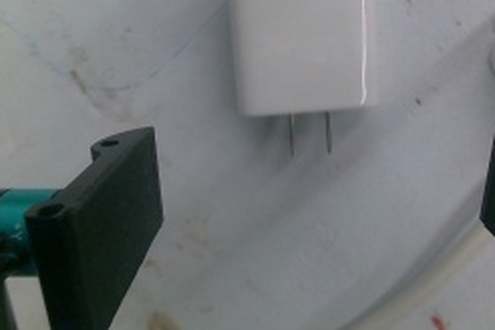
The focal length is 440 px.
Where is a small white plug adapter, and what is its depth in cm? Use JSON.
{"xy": [302, 33], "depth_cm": 13.4}
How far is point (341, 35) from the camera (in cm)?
13.4
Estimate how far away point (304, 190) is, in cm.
17.0
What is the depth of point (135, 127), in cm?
16.8
